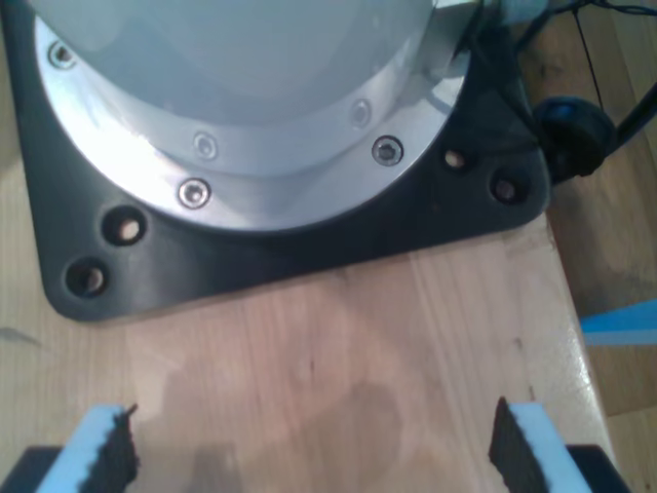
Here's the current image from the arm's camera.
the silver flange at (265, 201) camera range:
6.2 inches
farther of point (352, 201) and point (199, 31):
Point (352, 201)
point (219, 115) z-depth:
4.0 inches
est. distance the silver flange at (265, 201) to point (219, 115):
2.2 inches
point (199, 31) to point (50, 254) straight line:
4.7 inches
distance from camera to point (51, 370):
7.0 inches
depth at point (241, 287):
6.9 inches
